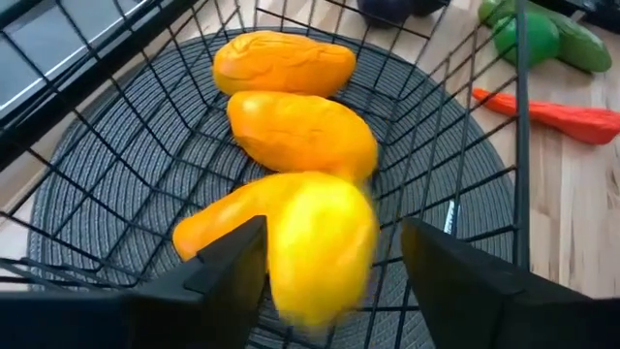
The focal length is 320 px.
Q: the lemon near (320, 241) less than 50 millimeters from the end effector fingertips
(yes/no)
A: Yes
